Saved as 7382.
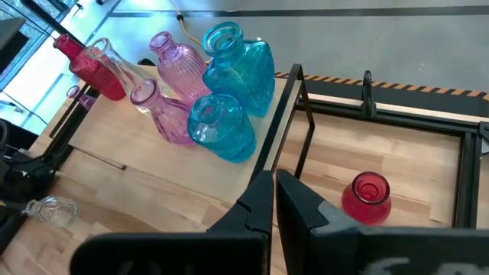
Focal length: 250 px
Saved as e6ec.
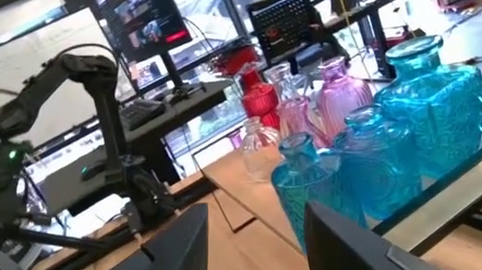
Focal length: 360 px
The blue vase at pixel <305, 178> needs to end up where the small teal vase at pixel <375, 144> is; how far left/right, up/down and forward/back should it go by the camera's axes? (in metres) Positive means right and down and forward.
[+0.057, -0.027, +0.001]
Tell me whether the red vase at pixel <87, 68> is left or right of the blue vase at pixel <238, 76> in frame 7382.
left
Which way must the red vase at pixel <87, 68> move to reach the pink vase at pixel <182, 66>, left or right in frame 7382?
right
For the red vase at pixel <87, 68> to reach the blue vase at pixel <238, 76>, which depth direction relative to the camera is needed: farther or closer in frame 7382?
closer
